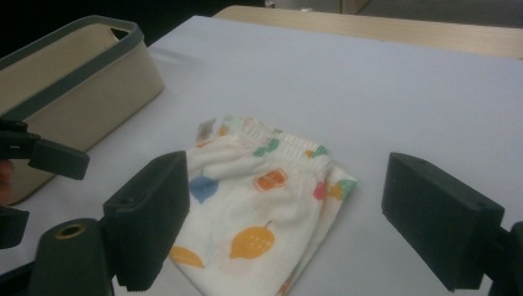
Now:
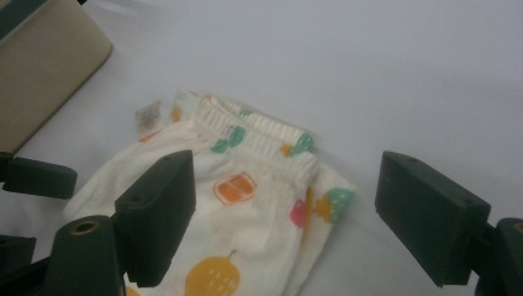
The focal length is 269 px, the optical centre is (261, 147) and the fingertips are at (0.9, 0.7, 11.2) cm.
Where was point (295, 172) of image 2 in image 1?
[316, 166]
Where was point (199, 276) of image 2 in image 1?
[242, 240]
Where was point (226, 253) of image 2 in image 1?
[263, 223]
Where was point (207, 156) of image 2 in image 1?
[250, 158]
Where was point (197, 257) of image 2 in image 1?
[241, 227]
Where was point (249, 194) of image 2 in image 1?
[282, 183]
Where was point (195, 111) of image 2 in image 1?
[240, 128]
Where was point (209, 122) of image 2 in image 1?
[251, 135]
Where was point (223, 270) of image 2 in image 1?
[261, 235]
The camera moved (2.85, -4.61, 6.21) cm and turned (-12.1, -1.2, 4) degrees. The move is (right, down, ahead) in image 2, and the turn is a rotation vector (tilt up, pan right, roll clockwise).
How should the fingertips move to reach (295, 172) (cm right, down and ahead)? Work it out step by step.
Match in image 1: (316, 166)
Lens distortion: small
With the camera's turn undone = (316, 166) rotated by (12.1, 1.2, -4) degrees = (322, 105)
Parallax in y = 105 − 172 = -67 px
Pixels from centre = 105 − 147 = -42 px
Depth = (focal length × move down − pixels from centre × move ahead) ÷ parallax = (269 × (-4.61) − (-42) × 6.21) ÷ (-67) = (-1240.09 − (-260.82)) ÷ (-67) = -979.27 ÷ (-67) = 14.6 cm
Right of the camera = (x − centre x) × depth ÷ focal length = (295 − 261) × 14.6 ÷ 269 = 1.8 cm
Down from the camera = (y − centre y) × depth ÷ focal length = (172 − 147) × 14.6 ÷ 269 = 1.4 cm
From the fingertips = (right, down, depth) − fingertips = (1.8, 1.4, 14.6) − (0.9, 0.7, 11.2) = (0.9, 0.7, 3.4) cm
Is that point where the fingertips would close? no
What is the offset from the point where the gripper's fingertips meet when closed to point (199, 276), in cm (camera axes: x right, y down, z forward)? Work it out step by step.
Match in image 1: (242, 240)
Lens distortion: small
With the camera's turn undone = (242, 240) rotated by (12.1, 1.2, -4) degrees = (253, 181)
Parallax in y = 181 − 276 = -95 px
Pixels from centre = 181 − 147 = 34 px
Depth = (focal length × move down − pixels from centre × move ahead) ÷ parallax = (269 × (-4.61) − 34 × 6.21) ÷ (-95) = (-1240.09 − 211.14) ÷ (-95) = -1451.23 ÷ (-95) = 15.3 cm
Right of the camera = (x − centre x) × depth ÷ focal length = (199 − 261) × 15.3 ÷ 269 = -3.5 cm
Down from the camera = (y − centre y) × depth ÷ focal length = (276 − 147) × 15.3 ÷ 269 = 7.3 cm
From the fingertips = (right, down, depth) − fingertips = (-3.5, 7.3, 15.3) − (0.9, 0.7, 11.2) = (-4.4, 6.6, 4.1) cm
Is that point where the fingertips would close? no
